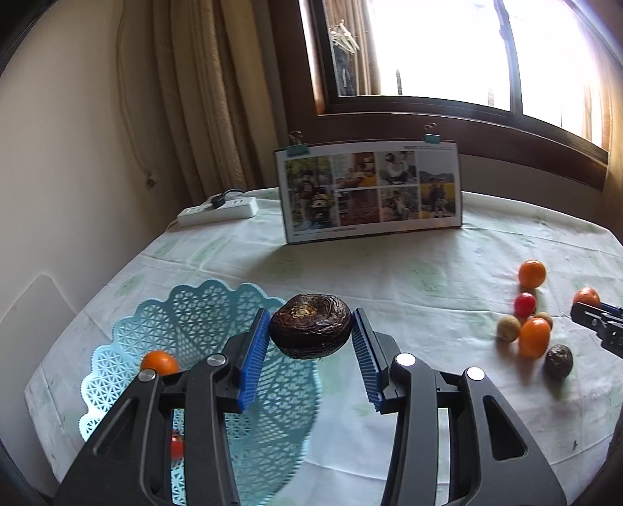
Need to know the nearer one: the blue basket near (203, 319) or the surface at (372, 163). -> blue basket near (203, 319)
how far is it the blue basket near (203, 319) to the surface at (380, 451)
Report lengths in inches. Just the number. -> 7.9
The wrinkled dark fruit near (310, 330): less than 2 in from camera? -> No.
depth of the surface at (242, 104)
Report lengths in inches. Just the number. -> 24.7
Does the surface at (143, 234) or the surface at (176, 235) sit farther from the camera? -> surface at (143, 234)
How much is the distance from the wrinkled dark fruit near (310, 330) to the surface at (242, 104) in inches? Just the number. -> 30.0
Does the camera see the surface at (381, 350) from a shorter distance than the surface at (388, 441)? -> Yes.
